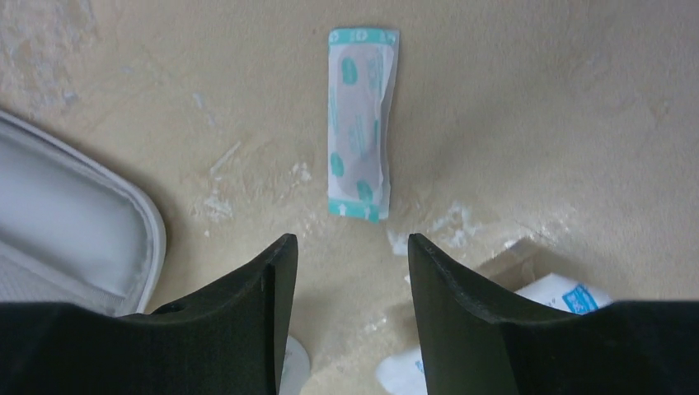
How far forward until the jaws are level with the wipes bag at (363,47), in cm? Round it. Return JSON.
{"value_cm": 7}

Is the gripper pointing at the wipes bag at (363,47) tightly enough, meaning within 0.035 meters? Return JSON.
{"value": false}

